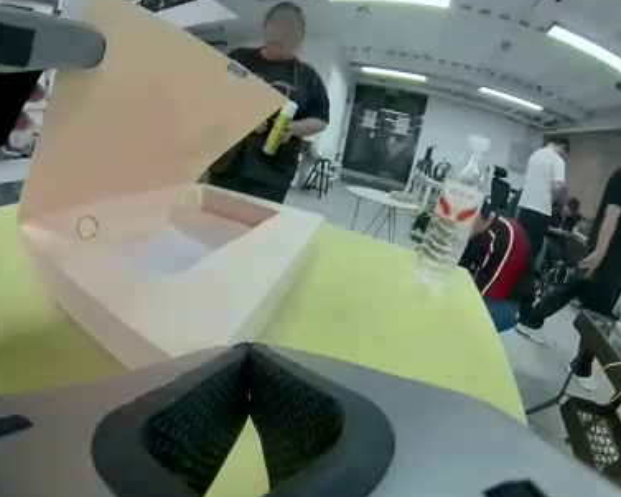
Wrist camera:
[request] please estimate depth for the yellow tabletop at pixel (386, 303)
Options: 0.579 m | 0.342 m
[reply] 0.342 m
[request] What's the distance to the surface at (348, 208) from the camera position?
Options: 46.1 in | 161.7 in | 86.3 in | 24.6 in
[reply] 161.7 in
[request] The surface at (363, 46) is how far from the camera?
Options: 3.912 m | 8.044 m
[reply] 3.912 m
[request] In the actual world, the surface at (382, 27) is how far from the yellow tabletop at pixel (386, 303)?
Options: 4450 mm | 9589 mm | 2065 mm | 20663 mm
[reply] 4450 mm
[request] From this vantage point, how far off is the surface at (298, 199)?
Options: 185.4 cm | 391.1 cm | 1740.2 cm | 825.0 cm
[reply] 391.1 cm
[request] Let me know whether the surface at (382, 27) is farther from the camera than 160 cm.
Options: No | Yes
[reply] Yes
